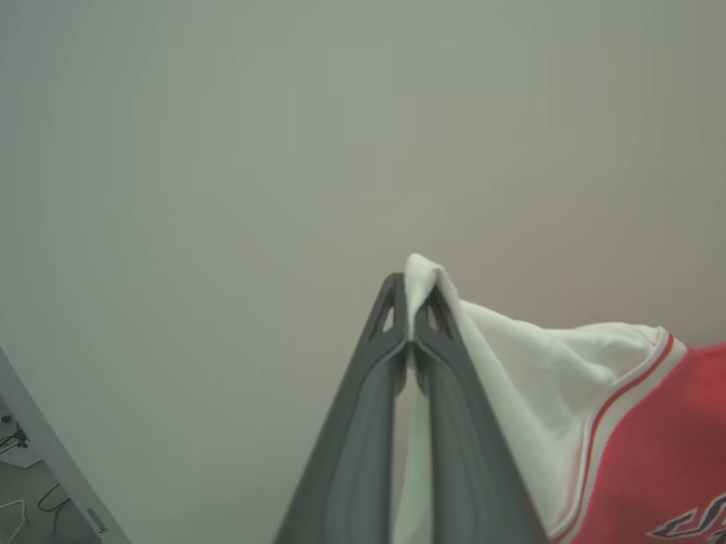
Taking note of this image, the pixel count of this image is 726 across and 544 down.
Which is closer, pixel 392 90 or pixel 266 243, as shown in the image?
pixel 392 90

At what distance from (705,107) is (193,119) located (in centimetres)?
45.4

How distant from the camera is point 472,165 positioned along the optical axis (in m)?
0.318

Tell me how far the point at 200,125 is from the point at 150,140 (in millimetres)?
43

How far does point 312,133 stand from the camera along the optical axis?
315 mm

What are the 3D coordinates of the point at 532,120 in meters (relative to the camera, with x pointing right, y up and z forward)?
(0.150, 0.135, 0.308)

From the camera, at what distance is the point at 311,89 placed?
31.0cm

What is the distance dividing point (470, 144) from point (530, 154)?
56 millimetres

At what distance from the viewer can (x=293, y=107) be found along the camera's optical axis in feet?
1.028

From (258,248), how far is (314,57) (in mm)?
171

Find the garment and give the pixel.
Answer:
(704, 407)

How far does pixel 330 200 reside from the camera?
0.328 metres

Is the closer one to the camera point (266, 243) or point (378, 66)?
point (378, 66)

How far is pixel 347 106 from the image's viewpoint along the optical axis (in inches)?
12.23

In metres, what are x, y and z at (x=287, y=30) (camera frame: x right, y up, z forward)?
(-0.062, 0.201, 0.301)

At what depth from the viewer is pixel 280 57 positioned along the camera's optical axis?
30.6 centimetres

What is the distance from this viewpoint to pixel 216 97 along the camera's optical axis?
1.029 ft
